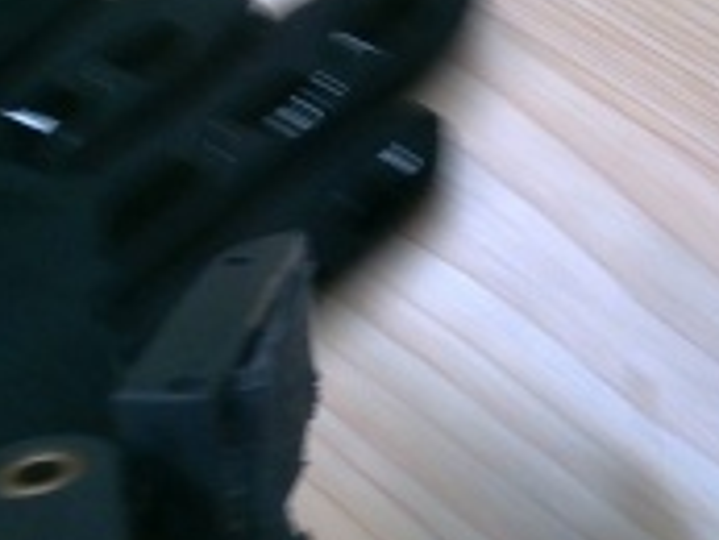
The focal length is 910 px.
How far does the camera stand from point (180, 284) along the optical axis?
13.3cm

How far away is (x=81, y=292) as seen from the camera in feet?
0.424

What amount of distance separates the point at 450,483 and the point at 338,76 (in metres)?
0.065

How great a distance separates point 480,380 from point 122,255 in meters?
0.054

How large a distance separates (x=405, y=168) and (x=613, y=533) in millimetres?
61

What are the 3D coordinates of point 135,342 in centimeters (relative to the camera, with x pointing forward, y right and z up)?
(12.7, -3.0, -1.0)

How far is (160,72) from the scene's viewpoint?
144 mm

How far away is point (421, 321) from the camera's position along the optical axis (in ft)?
0.452

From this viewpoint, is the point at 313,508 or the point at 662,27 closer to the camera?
the point at 313,508

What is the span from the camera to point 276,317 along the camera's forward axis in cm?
8.3

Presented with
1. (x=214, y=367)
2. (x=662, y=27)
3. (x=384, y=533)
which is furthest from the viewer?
(x=662, y=27)

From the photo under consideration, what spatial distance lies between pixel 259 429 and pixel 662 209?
0.093m

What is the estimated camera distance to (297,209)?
5.36 inches

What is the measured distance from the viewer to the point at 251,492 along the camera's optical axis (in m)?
0.073

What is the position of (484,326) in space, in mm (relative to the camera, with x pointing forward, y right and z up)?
(137, 19, -8)

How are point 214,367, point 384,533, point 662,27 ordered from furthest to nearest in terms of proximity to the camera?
1. point 662,27
2. point 384,533
3. point 214,367

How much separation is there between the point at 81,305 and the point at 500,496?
0.063 metres

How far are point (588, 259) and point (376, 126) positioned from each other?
0.039 meters

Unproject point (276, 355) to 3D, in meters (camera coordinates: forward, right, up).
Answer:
(0.079, -0.007, -0.007)

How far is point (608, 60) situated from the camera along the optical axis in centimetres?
15.9

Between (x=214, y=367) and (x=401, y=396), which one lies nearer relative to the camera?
(x=214, y=367)

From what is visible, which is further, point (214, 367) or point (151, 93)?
point (151, 93)

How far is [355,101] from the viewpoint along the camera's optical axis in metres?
0.143
